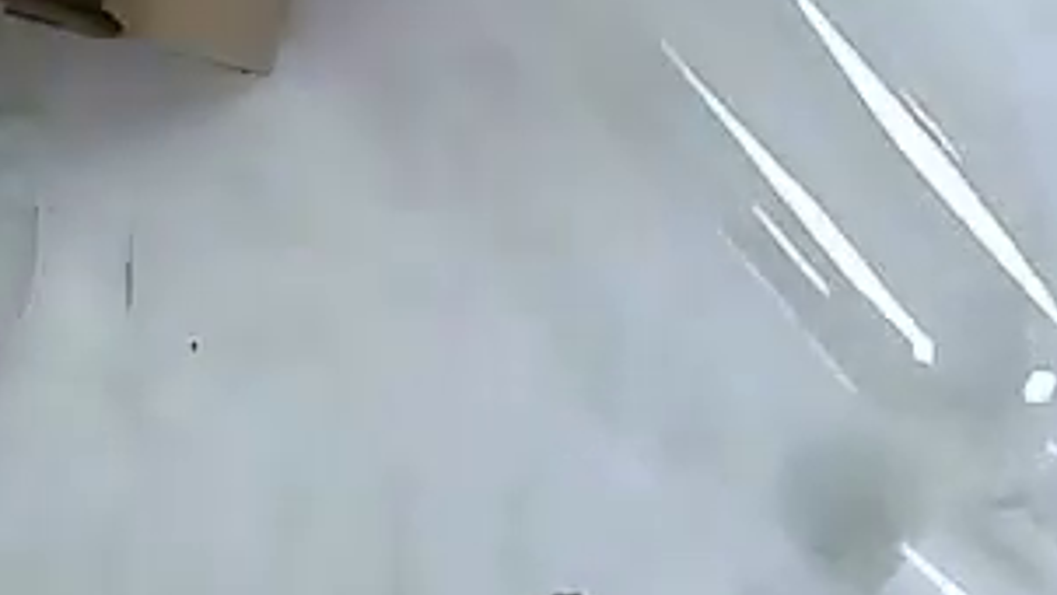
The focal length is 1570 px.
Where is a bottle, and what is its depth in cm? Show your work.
Pixel: (929, 344)
Edge pixels: (661, 317), (959, 63)
Size in the image = √((959 - 661)² + (317 - 63)²) = 392 px
Physical size ≈ 5.0 cm
Depth = focal length × physical size / size in the image = 1570 × 5.0 / 392 = 20.0 cm
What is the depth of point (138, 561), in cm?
21.1
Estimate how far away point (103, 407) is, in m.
0.207
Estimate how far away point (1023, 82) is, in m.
0.200
